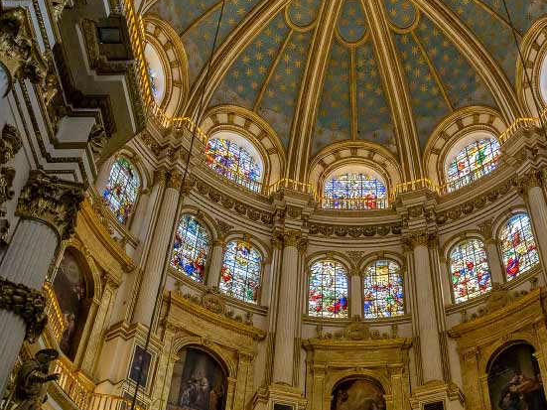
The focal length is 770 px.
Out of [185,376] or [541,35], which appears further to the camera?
[541,35]

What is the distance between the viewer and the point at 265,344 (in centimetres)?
2326

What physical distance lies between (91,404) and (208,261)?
23.3 ft

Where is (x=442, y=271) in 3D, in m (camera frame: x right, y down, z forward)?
(5.51, 2.17, 24.58)

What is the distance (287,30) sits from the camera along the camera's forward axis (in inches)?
1172

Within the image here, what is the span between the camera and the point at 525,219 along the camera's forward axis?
78.5ft

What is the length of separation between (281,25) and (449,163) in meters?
8.37

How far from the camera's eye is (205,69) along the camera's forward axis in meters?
25.6

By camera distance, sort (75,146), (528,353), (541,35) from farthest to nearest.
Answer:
1. (541,35)
2. (528,353)
3. (75,146)

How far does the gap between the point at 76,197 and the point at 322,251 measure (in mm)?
13815

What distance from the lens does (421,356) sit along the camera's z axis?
22.5 m

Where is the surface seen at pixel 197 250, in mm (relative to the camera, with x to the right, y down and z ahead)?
(-2353, 1433, 24804)

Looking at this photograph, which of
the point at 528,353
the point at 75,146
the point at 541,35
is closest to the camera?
the point at 75,146

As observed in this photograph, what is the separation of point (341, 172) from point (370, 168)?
44.1 inches

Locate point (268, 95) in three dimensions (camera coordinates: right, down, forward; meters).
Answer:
(-0.15, -4.20, 29.64)

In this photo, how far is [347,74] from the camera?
29928 millimetres

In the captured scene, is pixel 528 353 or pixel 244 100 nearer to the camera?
pixel 528 353

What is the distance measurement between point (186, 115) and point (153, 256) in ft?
21.5

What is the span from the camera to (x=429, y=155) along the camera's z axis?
93.1 ft

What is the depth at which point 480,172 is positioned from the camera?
2662 cm

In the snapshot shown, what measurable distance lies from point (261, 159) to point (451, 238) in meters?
7.95

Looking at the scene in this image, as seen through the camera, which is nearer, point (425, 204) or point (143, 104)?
point (143, 104)

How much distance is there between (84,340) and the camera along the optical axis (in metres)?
20.0
